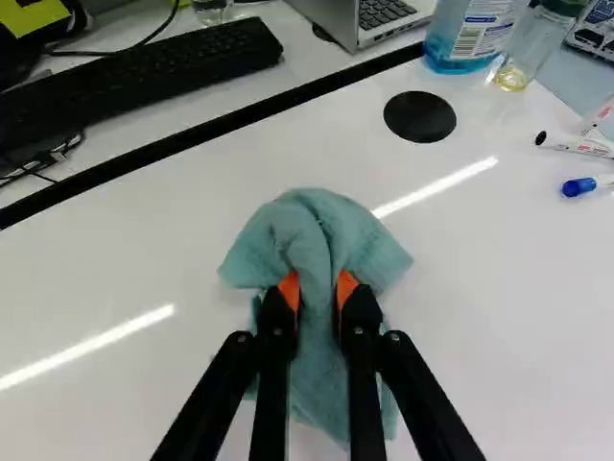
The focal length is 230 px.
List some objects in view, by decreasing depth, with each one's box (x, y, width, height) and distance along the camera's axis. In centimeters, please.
1. silver laptop: [287, 0, 149, 53], 29.2 cm
2. black keyboard: [0, 17, 283, 139], 28.2 cm
3. blue liquid bottle: [424, 0, 104, 74], 27.2 cm
4. clear glass bottle: [494, 0, 92, 91], 23.8 cm

